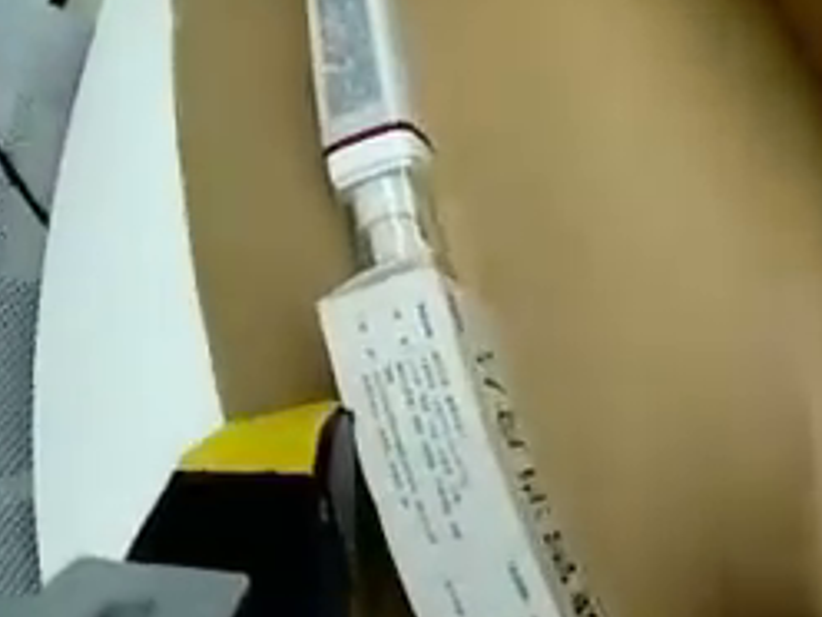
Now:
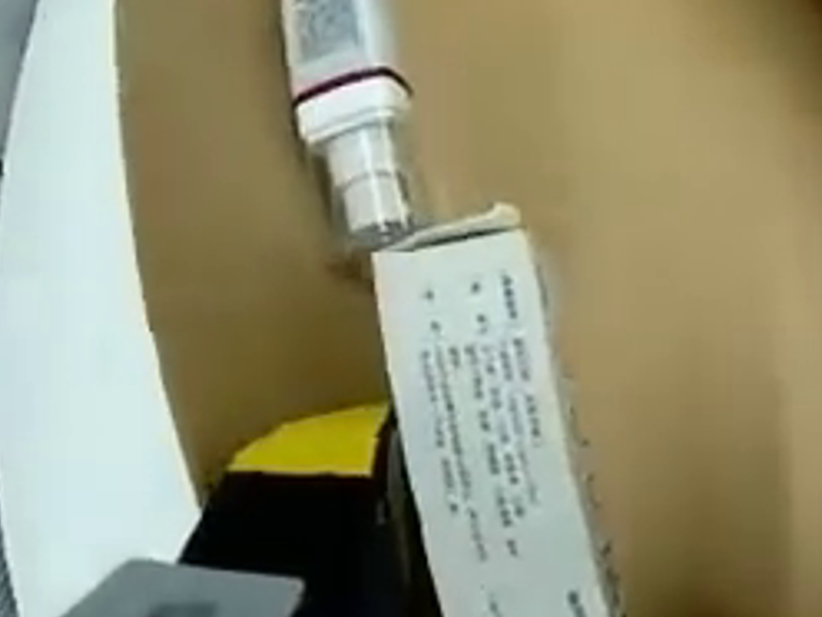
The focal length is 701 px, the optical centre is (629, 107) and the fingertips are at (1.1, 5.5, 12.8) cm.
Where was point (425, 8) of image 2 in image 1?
[440, 69]
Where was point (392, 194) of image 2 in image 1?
[412, 232]
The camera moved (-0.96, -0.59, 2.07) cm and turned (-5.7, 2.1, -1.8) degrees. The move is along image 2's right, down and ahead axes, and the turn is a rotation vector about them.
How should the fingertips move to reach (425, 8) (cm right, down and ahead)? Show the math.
Same point in image 1: (440, 69)
Lens distortion: too large to triangulate
Depth ≈ 19.4 cm
Right of the camera ≈ -5.9 cm
Down from the camera ≈ -2.8 cm
Offset = (right, down, depth) - fingertips = (-5.9, -2.8, 19.4) - (1.1, 5.5, 12.8) = (-7.0, -8.3, 6.6) cm
Between the fingers? no
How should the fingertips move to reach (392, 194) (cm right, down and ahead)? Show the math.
Same point in image 1: (412, 232)
Lens distortion: too large to triangulate
Depth ≈ 15.8 cm
Right of the camera ≈ -5.6 cm
Down from the camera ≈ 2.1 cm
Offset = (right, down, depth) - fingertips = (-5.6, 2.1, 15.8) - (1.1, 5.5, 12.8) = (-6.7, -3.4, 3.0) cm
Between the fingers? no
